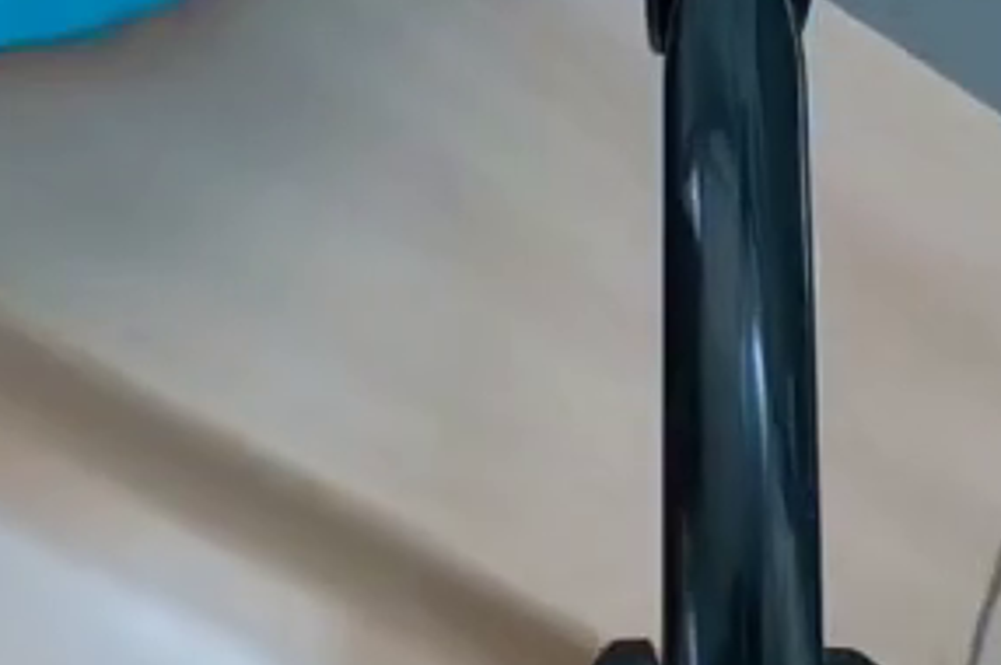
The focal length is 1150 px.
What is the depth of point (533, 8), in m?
0.281
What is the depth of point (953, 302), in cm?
30.0
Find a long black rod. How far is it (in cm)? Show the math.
Pixel: (740, 390)
Endpoints: (667, 494), (818, 492)
Span in pixels = sqrt((818 - 667)**2 + (494 - 492)**2) = 151 px
True span ~ 1.3 cm
Distance from the camera = focal length * true span / span in pixels = 1150 * 1.3 / 151 = 9.9 cm
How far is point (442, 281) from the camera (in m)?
0.253
